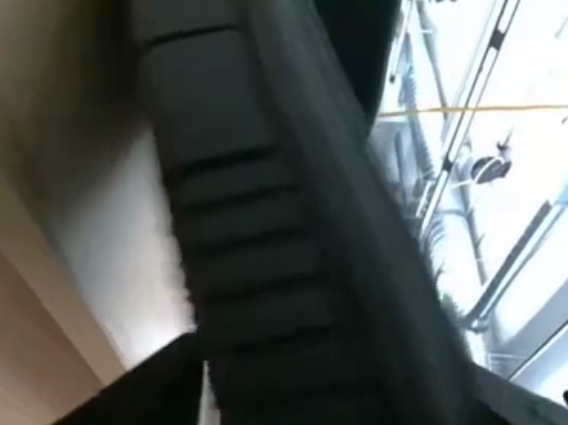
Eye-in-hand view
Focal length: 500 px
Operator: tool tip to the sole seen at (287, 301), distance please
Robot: 46 millimeters
